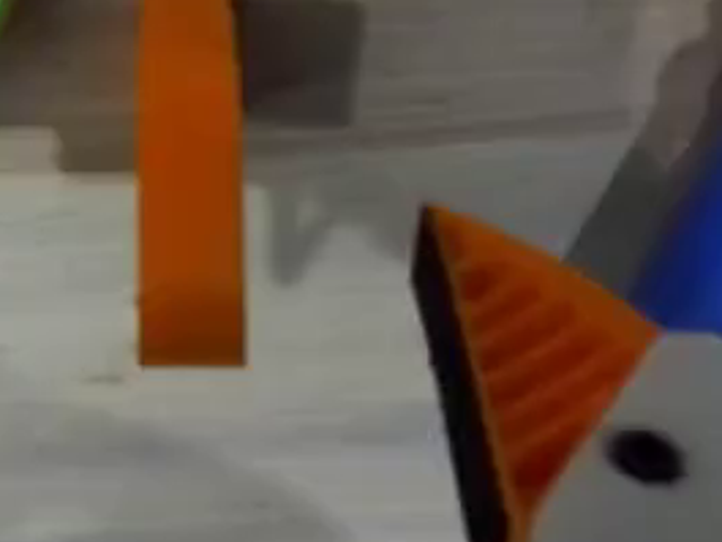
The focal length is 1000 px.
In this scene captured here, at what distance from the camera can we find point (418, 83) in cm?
24.9

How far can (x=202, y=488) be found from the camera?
0.333m

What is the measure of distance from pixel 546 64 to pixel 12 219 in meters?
0.142

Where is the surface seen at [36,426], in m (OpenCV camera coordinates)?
(-0.101, 0.049, 0.305)

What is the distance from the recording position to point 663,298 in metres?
0.268

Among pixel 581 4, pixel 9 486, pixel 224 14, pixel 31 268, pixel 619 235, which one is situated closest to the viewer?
pixel 224 14

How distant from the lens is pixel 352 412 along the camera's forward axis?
319 millimetres

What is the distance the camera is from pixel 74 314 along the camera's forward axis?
0.279 m

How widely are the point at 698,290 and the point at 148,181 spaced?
145mm

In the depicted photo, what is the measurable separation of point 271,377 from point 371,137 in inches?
3.43

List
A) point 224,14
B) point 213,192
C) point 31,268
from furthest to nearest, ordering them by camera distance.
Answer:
1. point 31,268
2. point 224,14
3. point 213,192

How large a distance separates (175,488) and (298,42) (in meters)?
0.166

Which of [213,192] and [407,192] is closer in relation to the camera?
[213,192]

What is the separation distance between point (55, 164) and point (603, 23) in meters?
0.138

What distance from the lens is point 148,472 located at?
0.324 metres

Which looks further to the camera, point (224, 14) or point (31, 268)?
point (31, 268)

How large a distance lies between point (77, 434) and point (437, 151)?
0.473 ft

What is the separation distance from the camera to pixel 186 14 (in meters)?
0.202

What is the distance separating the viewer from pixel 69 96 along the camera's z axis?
235 mm

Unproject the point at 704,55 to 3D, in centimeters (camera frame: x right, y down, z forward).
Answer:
(8.1, -5.3, 25.7)

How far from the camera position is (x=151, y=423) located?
0.311 meters

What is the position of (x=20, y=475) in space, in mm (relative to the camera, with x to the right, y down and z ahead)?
(-111, 67, 318)

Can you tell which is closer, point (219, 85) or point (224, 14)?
point (219, 85)
